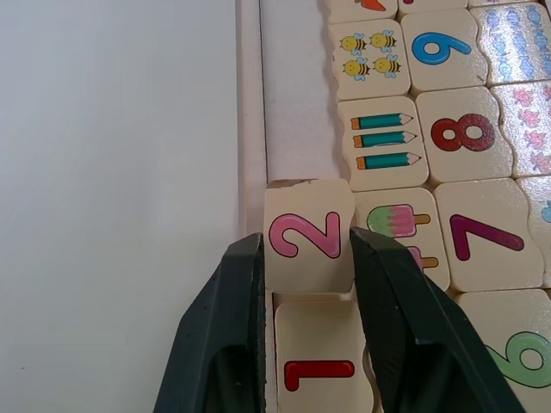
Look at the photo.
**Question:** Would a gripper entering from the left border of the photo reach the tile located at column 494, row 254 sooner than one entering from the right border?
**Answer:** no

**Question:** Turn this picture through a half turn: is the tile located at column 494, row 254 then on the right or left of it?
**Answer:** left

